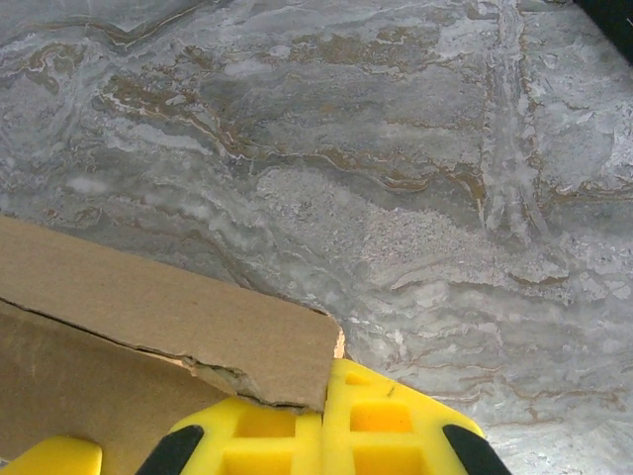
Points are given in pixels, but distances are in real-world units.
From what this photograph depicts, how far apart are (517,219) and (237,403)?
0.850 ft

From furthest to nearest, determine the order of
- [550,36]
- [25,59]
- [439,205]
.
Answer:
[25,59]
[550,36]
[439,205]

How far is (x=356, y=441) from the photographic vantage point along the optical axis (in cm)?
5.9

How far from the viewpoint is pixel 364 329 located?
26.4 centimetres

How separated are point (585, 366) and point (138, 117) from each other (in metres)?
0.372

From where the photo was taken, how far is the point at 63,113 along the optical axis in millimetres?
317

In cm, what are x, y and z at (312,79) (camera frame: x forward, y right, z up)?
(30.8, -0.5, 12.7)

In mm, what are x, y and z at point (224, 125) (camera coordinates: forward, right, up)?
(304, -74, 89)

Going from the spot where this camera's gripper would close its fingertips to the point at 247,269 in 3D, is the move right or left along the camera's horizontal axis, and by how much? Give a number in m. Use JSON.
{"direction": "left", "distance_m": 0.051}

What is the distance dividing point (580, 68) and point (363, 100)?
0.168 metres

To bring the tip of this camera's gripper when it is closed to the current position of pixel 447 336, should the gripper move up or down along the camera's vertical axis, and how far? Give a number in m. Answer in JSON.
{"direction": "down", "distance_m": 0.031}

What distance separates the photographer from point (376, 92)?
0.302 meters

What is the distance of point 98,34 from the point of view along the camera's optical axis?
33.1 cm

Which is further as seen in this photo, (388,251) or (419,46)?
(419,46)

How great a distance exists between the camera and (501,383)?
250 mm

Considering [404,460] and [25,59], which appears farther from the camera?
[25,59]

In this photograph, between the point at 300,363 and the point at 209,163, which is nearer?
the point at 300,363

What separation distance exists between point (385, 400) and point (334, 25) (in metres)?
0.321

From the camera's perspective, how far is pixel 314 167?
0.957 ft

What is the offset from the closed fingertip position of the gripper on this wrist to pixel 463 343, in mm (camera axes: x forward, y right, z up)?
(164, 96, -35)

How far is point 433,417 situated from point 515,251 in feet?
0.772

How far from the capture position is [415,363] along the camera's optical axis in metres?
0.257

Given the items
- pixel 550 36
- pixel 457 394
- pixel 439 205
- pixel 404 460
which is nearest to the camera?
pixel 404 460

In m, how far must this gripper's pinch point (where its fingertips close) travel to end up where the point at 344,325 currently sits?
0.174

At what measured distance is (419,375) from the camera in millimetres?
255

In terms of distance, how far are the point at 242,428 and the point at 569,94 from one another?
0.334 m

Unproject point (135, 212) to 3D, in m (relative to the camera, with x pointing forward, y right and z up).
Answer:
(0.294, -0.140, 0.020)
